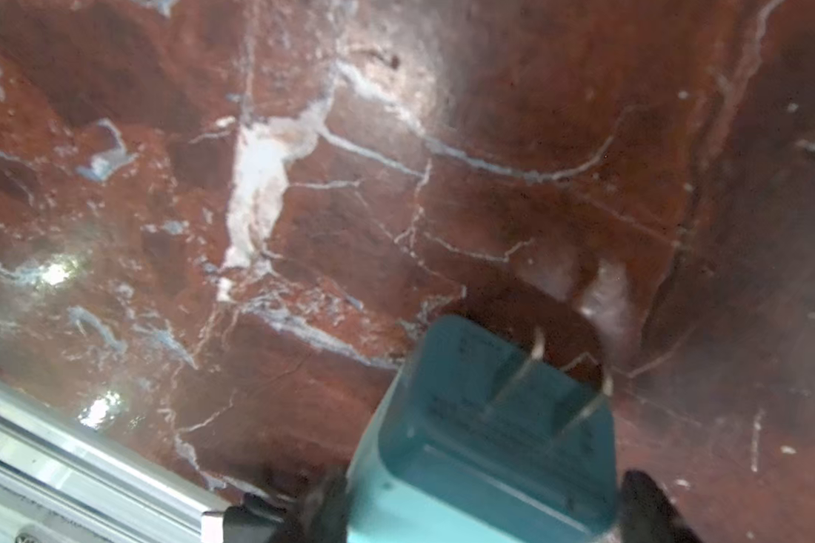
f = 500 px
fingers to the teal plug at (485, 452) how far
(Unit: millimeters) 20 millimeters
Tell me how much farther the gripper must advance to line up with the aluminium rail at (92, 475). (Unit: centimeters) 5.1 centimeters
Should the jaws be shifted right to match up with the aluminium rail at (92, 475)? No
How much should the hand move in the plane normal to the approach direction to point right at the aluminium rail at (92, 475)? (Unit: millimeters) 126 millimeters to the left; 62 millimeters down
